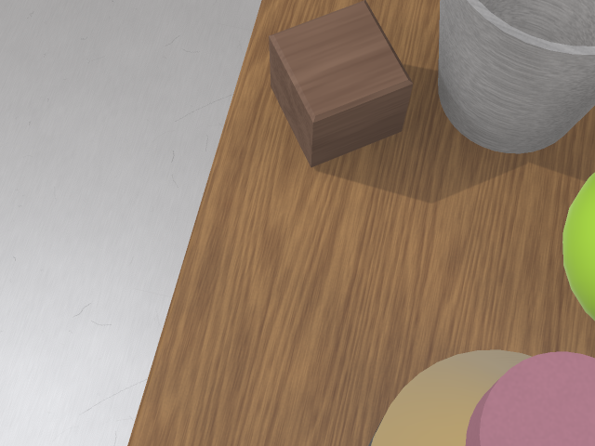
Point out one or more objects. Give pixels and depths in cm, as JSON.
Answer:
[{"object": "cube", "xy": [338, 83], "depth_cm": 32.6}]

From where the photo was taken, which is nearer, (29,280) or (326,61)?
(326,61)

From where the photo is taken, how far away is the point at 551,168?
0.358 meters

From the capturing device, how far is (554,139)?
1.163ft

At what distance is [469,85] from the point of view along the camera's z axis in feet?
1.057

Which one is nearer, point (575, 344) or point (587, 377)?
point (587, 377)

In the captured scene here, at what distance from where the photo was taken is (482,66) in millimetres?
303

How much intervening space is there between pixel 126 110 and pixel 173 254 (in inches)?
8.39

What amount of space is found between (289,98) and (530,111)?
89mm

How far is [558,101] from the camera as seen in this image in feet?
1.008

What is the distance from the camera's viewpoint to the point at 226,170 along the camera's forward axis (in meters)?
0.357

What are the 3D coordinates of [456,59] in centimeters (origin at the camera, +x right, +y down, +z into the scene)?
(5.6, -5.7, 31.7)

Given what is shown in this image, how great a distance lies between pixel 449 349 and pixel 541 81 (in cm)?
10.2

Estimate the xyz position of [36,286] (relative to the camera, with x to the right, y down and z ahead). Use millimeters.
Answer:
(-315, 77, 1096)

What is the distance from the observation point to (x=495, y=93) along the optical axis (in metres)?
0.313

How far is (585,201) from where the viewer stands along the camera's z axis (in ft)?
0.990

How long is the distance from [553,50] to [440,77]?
8.5cm

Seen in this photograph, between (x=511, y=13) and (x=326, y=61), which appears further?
(x=511, y=13)
